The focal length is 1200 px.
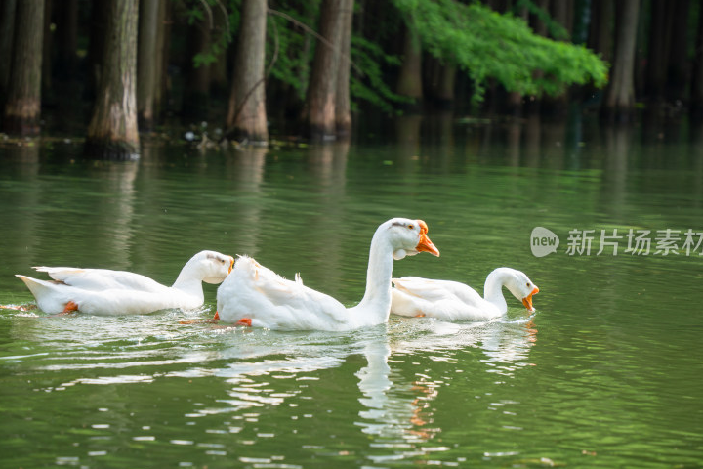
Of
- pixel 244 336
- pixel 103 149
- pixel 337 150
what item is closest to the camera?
pixel 244 336

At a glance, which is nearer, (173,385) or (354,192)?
(173,385)

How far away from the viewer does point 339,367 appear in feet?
25.3

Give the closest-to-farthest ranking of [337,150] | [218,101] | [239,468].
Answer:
[239,468] → [337,150] → [218,101]

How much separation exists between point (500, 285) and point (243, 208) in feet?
21.4

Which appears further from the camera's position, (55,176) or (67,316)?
(55,176)

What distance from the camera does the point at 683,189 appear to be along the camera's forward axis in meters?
20.6

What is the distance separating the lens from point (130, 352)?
25.5 feet

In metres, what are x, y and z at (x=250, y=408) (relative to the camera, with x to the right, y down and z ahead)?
(-0.55, 0.96, 6.59)

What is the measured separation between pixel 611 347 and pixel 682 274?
12.4 feet

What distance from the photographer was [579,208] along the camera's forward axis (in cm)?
1727

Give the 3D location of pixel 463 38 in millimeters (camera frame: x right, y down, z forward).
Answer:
(2545, -4456, 27328)

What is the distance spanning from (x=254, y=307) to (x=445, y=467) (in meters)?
3.18

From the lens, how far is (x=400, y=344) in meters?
8.63

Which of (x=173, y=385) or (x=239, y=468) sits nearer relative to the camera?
(x=239, y=468)

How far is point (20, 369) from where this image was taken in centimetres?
727

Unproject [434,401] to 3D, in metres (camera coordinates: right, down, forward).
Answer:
(0.48, 0.97, 6.95)

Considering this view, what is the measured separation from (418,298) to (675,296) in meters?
2.62

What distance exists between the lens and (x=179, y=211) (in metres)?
15.5

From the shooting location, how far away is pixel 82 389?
22.5 ft

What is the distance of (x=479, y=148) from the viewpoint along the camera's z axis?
29562 mm

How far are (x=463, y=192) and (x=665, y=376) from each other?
445 inches

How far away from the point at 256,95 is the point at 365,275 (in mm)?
14788
